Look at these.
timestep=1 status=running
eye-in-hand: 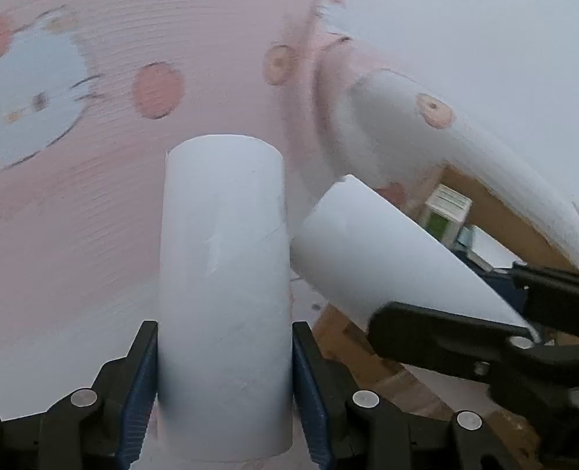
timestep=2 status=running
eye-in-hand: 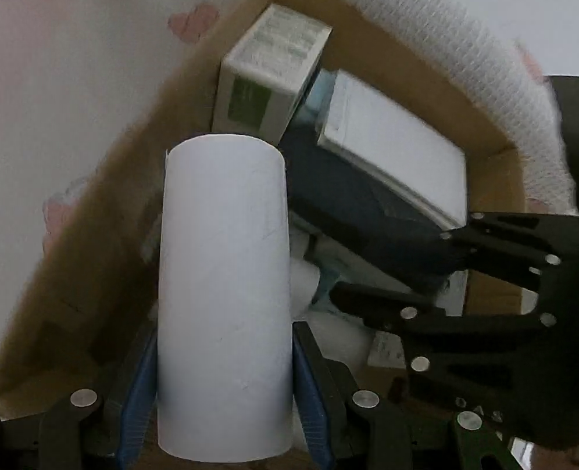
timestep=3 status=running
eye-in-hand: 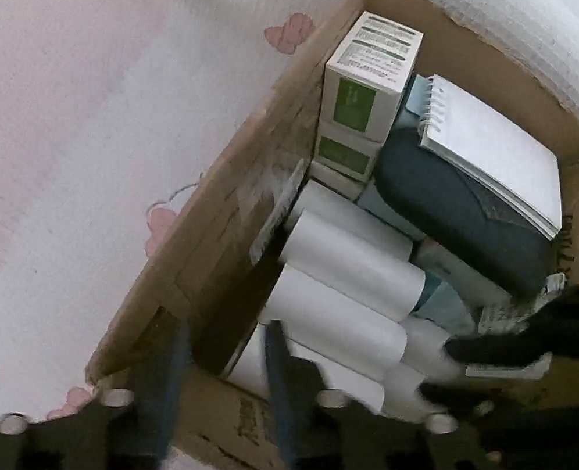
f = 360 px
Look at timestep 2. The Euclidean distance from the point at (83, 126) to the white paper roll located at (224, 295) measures 11 inches.
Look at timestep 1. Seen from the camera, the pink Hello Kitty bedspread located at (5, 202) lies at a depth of 9 inches.
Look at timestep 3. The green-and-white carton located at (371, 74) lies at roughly 7 inches from the camera.
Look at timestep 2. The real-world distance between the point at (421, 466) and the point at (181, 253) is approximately 4 inches.
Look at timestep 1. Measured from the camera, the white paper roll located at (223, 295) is 4 inches away.
